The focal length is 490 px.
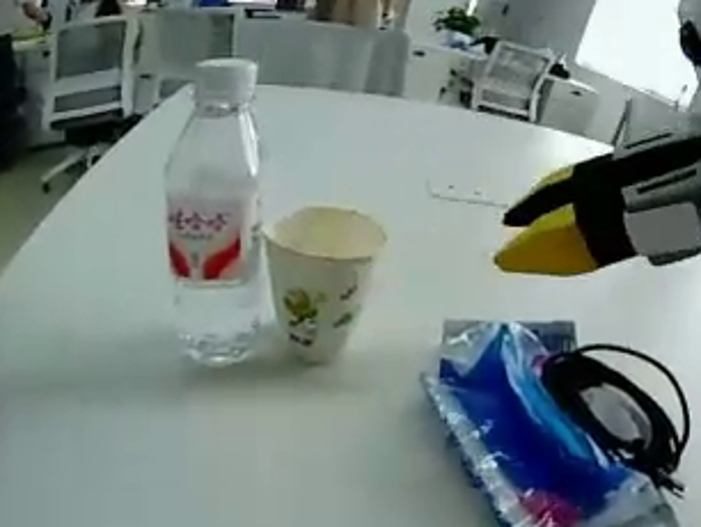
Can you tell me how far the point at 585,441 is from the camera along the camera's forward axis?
0.699 ft

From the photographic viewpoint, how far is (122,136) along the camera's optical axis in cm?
238.9

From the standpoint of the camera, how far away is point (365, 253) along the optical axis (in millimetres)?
297

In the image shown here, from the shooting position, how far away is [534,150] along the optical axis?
0.894m

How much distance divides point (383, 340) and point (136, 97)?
2.580m

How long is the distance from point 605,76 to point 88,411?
4488 mm

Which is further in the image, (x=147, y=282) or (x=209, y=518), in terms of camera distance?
(x=147, y=282)

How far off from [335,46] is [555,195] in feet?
3.424

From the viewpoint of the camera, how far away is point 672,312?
1.403ft

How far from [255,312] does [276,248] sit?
49mm

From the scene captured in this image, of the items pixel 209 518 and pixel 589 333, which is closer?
pixel 209 518

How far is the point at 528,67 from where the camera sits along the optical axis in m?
3.182

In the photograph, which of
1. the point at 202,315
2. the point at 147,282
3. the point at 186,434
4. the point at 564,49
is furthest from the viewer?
the point at 564,49

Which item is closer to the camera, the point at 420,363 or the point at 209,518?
the point at 209,518

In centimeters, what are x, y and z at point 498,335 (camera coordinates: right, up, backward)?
(8.8, -4.3, -27.8)

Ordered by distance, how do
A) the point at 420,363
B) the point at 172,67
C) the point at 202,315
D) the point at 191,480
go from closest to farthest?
1. the point at 191,480
2. the point at 202,315
3. the point at 420,363
4. the point at 172,67

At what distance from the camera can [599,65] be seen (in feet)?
12.664

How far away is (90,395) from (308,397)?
140 millimetres

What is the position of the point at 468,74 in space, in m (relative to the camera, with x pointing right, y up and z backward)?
(0.785, 1.456, -3.414)

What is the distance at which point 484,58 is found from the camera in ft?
10.353

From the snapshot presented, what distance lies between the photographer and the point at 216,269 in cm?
25.5

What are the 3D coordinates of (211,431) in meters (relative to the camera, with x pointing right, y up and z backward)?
(-0.080, -0.086, -0.249)

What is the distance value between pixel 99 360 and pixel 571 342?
32.8cm
